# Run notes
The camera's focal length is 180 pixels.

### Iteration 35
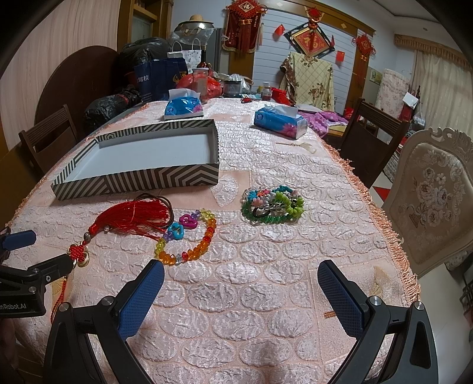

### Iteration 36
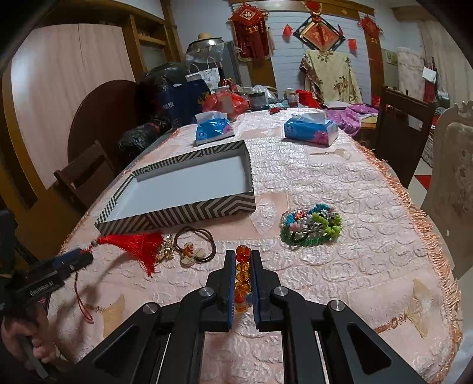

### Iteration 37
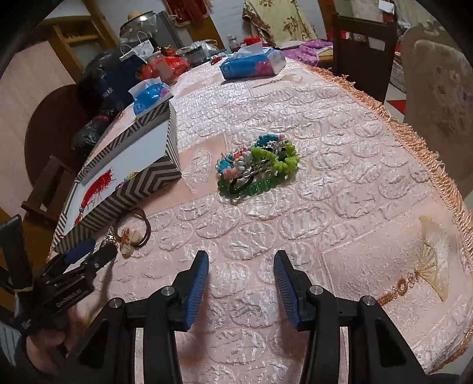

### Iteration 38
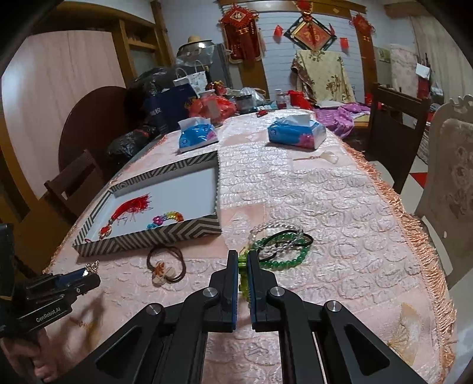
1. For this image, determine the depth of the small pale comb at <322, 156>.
about 0.363 metres
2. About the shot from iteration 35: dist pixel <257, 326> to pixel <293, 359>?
about 0.045 metres
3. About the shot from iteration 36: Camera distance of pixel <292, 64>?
about 2.009 metres
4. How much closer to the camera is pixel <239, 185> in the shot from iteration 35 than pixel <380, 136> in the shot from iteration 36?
0.416 metres
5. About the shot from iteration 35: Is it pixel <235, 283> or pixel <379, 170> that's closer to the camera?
pixel <235, 283>
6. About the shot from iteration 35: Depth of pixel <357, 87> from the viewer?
about 2.233 metres
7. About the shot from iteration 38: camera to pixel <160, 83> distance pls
about 1.067 metres
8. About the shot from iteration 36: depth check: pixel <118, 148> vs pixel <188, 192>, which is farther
pixel <118, 148>
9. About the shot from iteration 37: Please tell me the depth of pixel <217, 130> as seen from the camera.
about 0.242 metres
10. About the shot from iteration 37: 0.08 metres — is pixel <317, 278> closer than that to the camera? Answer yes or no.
no
